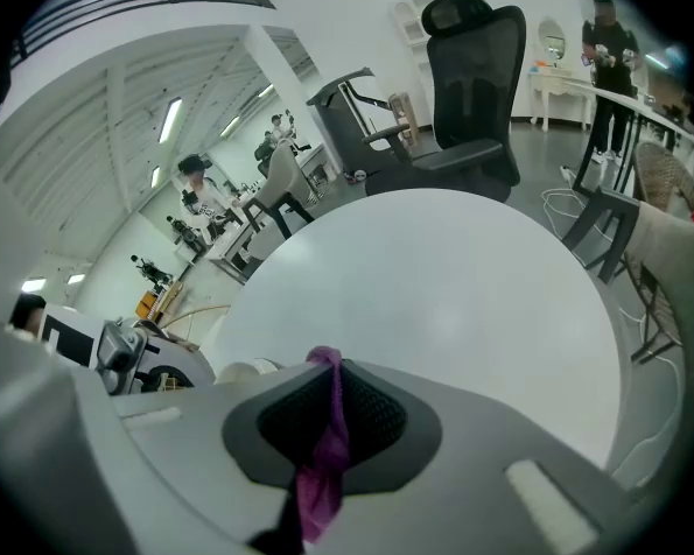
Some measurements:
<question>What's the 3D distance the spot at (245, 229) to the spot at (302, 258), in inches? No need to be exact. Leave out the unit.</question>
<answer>52</answer>
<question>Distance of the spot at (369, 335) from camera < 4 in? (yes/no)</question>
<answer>No</answer>
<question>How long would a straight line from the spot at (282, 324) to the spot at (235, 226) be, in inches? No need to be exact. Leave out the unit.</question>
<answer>60</answer>
